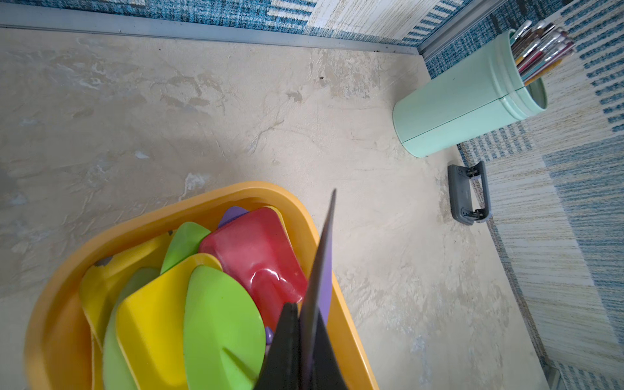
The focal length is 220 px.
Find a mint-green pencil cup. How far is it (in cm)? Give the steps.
Location: (477, 98)
Opposite edges: (448, 69), (483, 133)
Size in pixels = √((483 - 448)² + (133 - 69)²) = 73 px
Actual size ≈ 9.6 cm
Depth = focal length × actual size / size in pixels = 220 × 9.6 / 73 = 28.9 cm
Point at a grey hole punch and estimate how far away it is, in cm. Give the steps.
Location: (466, 215)
Opposite edges: (465, 167), (473, 223)
Size in pixels = √((473 - 465)² + (223 - 167)²) = 57 px
Actual size ≈ 10.4 cm
Depth = focal length × actual size / size in pixels = 220 × 10.4 / 57 = 40.1 cm
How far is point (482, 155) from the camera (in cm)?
49.0
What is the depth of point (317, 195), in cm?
26.5
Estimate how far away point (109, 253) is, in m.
0.130
